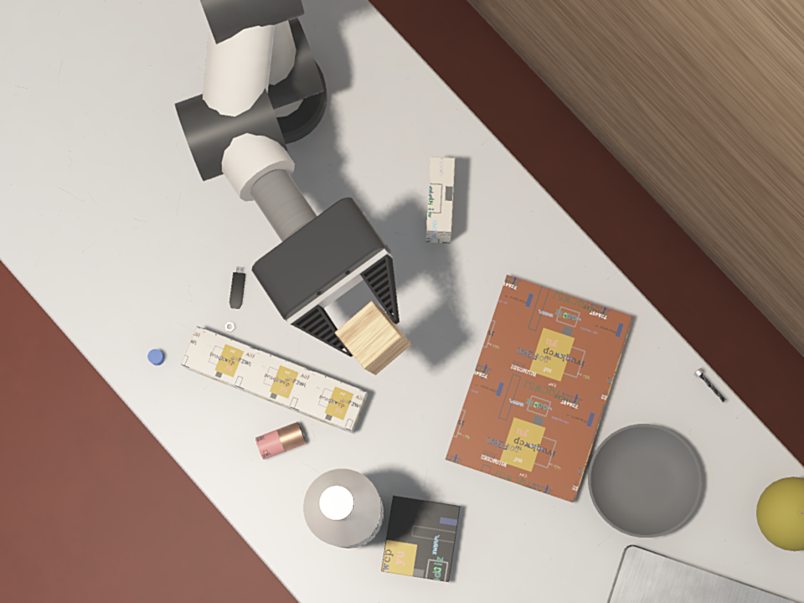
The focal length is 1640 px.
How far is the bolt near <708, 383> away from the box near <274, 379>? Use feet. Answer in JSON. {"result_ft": 1.6}
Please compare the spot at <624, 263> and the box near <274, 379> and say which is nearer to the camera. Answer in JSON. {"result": "box near <274, 379>"}
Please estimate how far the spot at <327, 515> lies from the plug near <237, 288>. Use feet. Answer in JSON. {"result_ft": 1.3}
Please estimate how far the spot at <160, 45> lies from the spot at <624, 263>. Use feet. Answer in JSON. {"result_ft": 3.0}
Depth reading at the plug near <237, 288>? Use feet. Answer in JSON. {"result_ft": 6.0}
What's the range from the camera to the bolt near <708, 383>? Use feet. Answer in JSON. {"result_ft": 5.9}
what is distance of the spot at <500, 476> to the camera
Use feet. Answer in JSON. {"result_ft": 5.9}
